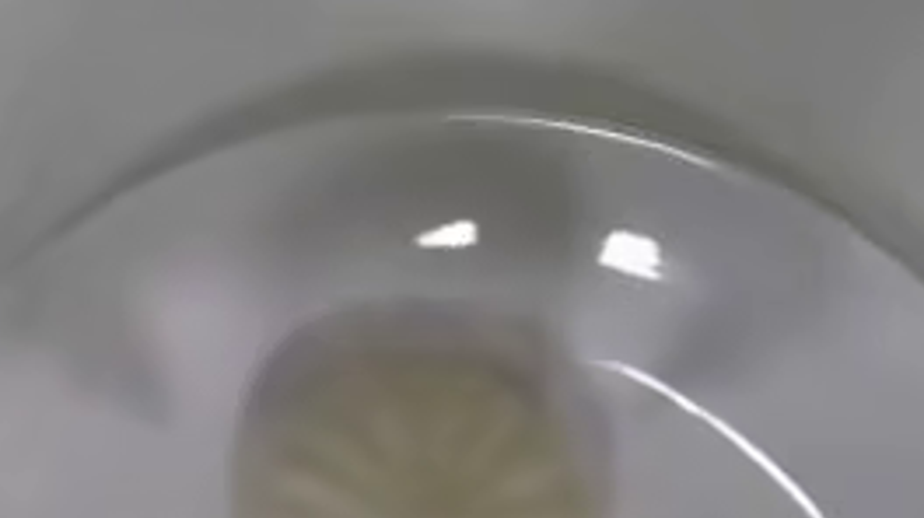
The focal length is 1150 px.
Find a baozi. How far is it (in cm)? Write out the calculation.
Location: (414, 505)
Opposite edges: (232, 479), (607, 479)
Apparent size = 607 - 232 = 375 px
Real size: about 8.9 cm
Distance from the camera = focal length * real size / apparent size = 1150 * 8.9 / 375 = 27.3 cm
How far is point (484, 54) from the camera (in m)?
0.290
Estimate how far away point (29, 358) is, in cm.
25.4
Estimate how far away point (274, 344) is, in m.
0.266
